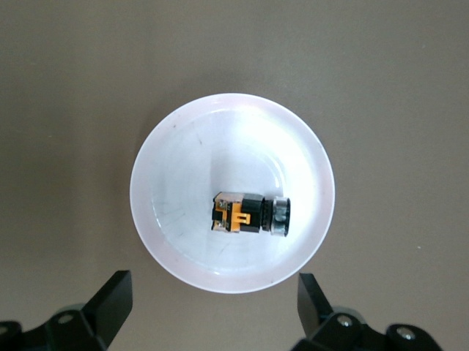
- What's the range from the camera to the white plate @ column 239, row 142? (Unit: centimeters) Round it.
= 26
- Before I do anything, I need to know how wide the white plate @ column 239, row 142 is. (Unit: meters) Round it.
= 0.18
